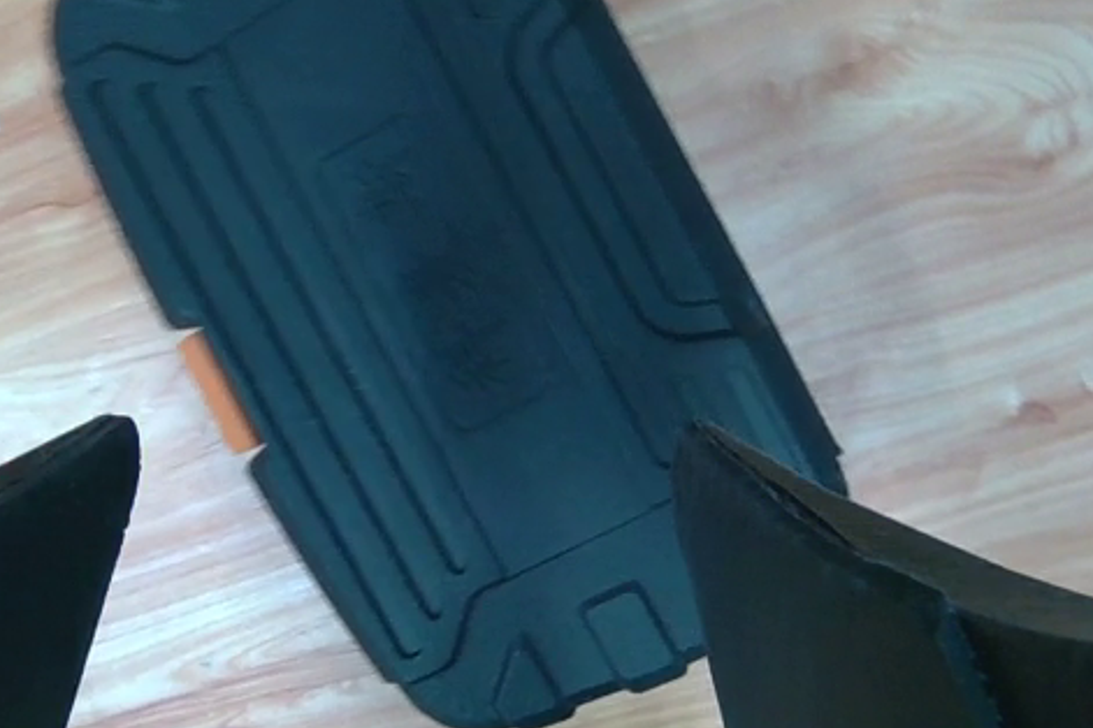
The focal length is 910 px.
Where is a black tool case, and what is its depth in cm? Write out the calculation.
Position in the image: (391, 168)
Endpoints: (225, 373), (669, 135)
Size in pixels = √((669 − 225)² + (373 − 135)²) = 504 px
Actual size ≈ 12.9 cm
Depth = focal length × actual size ÷ size in pixels = 910 × 12.9 ÷ 504 = 23.3 cm
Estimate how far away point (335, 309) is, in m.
0.23
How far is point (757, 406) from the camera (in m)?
0.22
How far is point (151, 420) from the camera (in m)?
0.32
